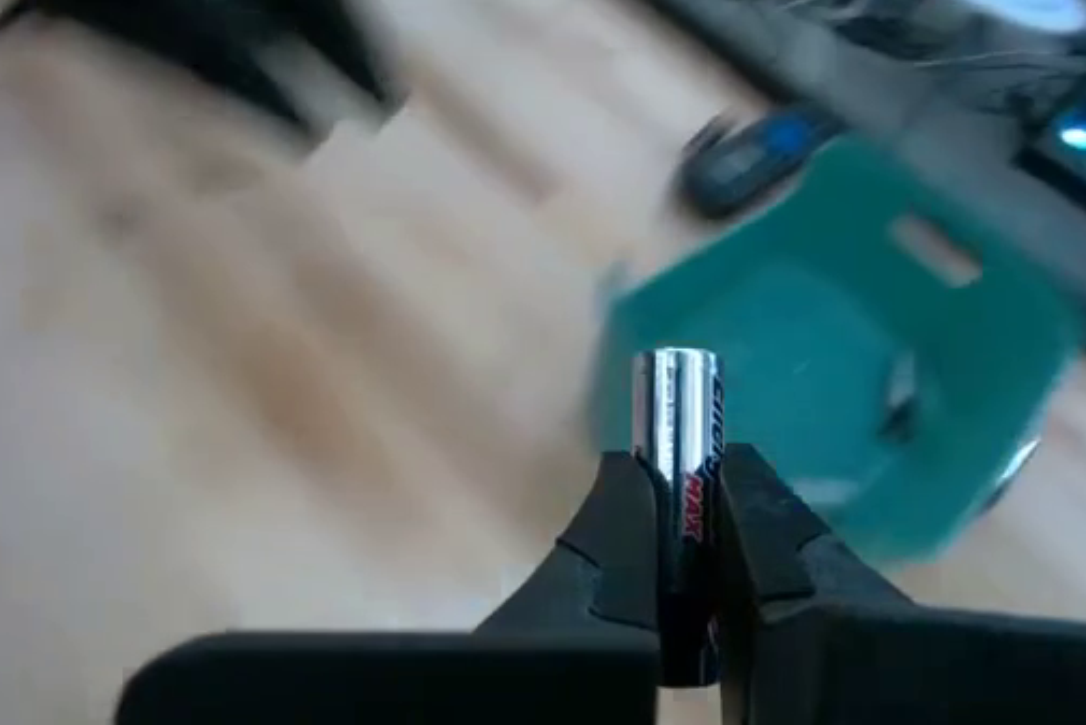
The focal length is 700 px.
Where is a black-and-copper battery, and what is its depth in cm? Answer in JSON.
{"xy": [678, 375], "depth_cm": 9.9}
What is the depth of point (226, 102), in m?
0.201
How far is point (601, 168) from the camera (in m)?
0.408
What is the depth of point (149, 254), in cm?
29.5
